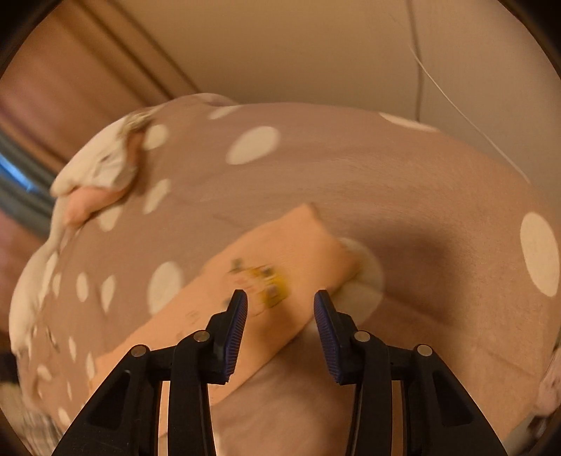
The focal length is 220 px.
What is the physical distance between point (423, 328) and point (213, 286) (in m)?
0.148

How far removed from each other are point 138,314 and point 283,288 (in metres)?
0.184

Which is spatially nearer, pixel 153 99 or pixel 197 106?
pixel 197 106

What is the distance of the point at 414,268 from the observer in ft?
0.351

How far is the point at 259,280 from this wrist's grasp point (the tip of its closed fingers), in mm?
24

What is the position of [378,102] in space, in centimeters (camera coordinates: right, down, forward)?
(30.8, -43.2, 52.2)

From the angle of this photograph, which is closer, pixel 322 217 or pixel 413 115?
pixel 322 217

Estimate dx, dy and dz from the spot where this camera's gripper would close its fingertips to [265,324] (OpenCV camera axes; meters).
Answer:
(-0.011, 0.017, 0.002)

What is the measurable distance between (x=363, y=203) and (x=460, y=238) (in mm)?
71

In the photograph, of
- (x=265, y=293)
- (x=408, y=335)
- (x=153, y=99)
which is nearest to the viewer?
(x=408, y=335)

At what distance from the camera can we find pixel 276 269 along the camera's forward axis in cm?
14.3

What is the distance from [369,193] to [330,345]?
0.336ft

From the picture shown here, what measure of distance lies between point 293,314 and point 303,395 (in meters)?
0.053

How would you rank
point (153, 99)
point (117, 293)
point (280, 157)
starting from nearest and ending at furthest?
1. point (280, 157)
2. point (117, 293)
3. point (153, 99)

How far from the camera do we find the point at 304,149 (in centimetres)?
17.4

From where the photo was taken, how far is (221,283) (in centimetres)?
15.8

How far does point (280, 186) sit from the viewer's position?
0.555ft

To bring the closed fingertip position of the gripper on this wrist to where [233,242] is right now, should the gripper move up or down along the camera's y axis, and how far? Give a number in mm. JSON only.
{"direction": "up", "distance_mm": 35}

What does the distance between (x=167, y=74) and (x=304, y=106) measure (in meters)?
1.258

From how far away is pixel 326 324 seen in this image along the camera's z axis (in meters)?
0.087

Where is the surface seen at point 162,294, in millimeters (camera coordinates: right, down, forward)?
(-116, 53, 187)

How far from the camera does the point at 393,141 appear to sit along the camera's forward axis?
14.1 centimetres

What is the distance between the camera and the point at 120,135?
307 mm

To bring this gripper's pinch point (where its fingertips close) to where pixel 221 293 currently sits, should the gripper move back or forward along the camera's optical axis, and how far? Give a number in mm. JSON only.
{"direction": "forward", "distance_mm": 26}

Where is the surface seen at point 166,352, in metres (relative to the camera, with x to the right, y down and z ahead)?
(-0.044, 0.043, 0.067)

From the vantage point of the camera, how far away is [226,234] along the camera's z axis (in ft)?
0.574

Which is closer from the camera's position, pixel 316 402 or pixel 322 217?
pixel 316 402
